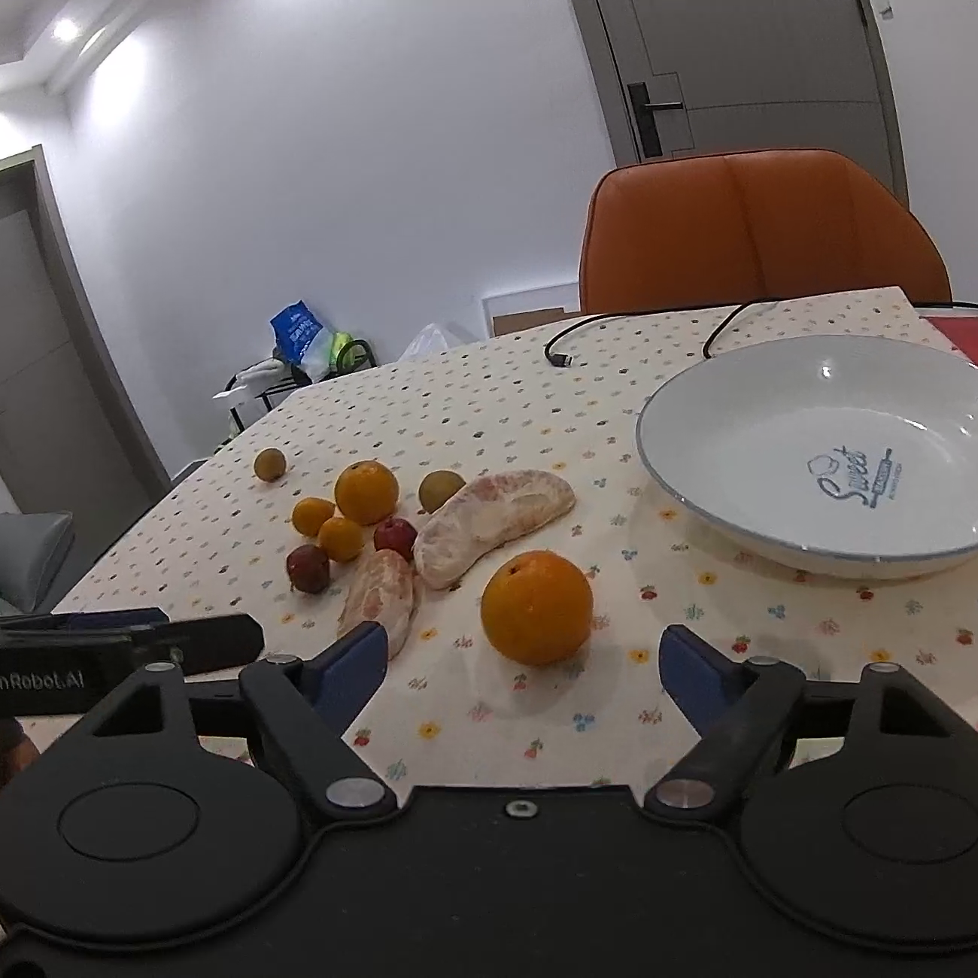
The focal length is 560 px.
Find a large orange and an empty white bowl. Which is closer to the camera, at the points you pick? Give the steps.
Large orange: at (538, 606), depth: about 19.4 cm
Empty white bowl: at (732, 392), depth: about 29.9 cm
Comparison: 19.4 < 29.9
Closer: large orange
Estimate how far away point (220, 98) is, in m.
1.507
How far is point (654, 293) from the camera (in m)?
0.581
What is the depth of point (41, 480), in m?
1.886
